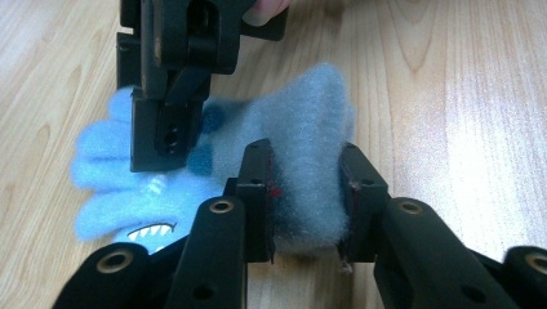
Query: Compare the depth of the blue fleece glove at [284, 140] and the worktop at [452, 97]. Which is farther?
Result: the worktop
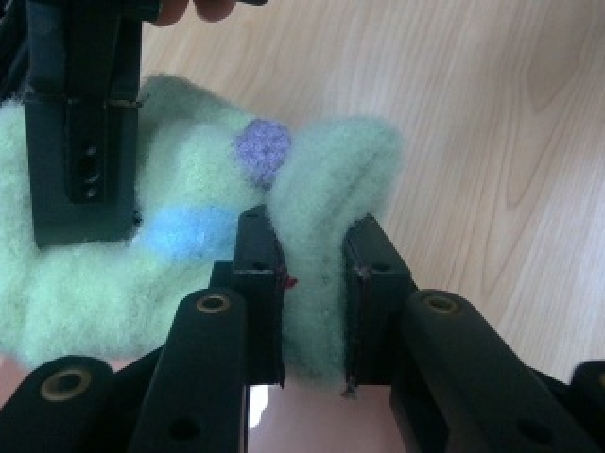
Query: Compare the depth of the spot at pixel [437, 55] and the fuzzy pale-green knitted glove at [176, 234]. Which is farther?
Result: the spot at pixel [437, 55]
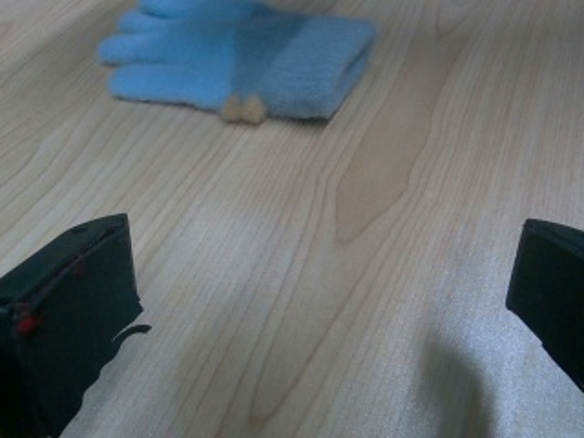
Query: Compare the depth of the blue glove at [236, 62] and the spot at pixel [378, 250]. Which is farther?
Result: the blue glove at [236, 62]
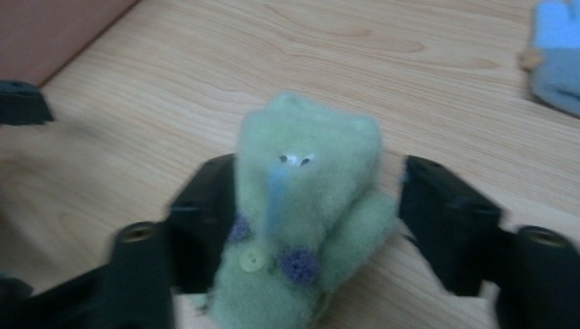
Query: Compare the depth of the top sock at [301, 211] and the spot at pixel [177, 113]. Which is farther?
Result: the spot at pixel [177, 113]
